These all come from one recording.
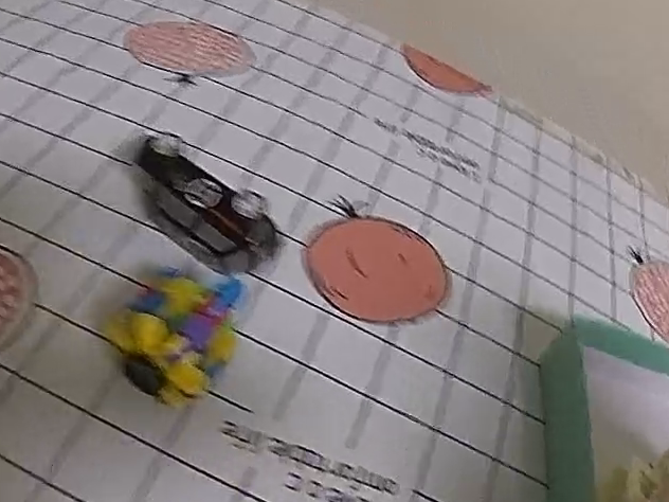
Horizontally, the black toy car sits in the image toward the left.
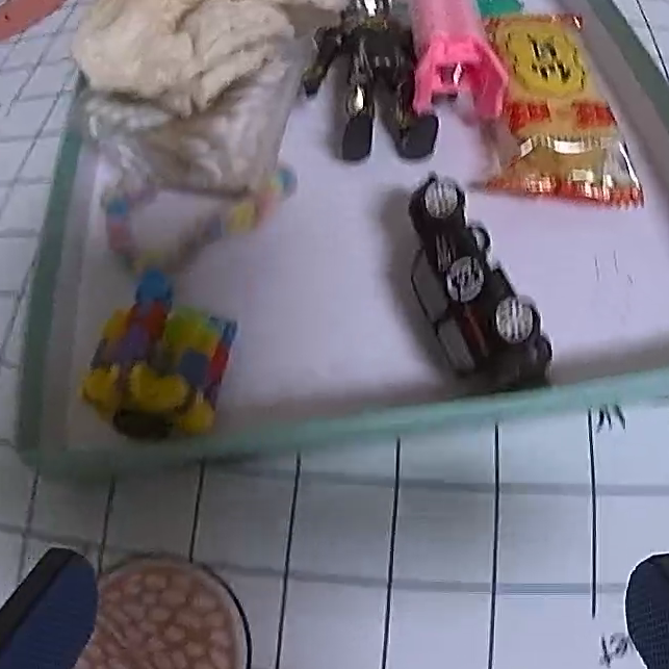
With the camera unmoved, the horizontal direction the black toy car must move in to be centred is left.
